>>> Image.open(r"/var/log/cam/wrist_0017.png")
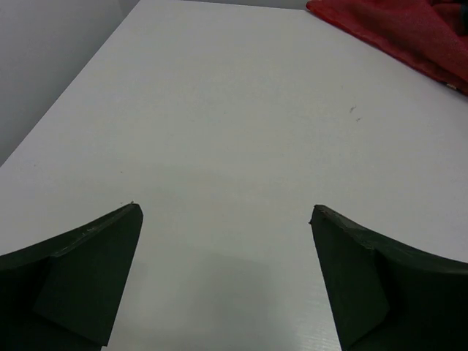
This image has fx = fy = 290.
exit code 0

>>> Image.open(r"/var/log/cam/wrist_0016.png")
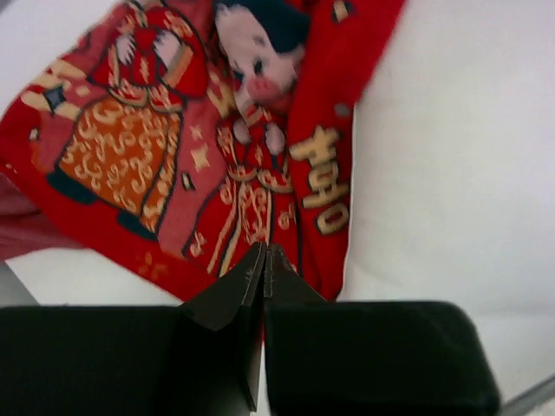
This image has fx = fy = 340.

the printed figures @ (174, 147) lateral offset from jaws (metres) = left by 0.094
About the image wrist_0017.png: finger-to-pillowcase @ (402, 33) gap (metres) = 0.374
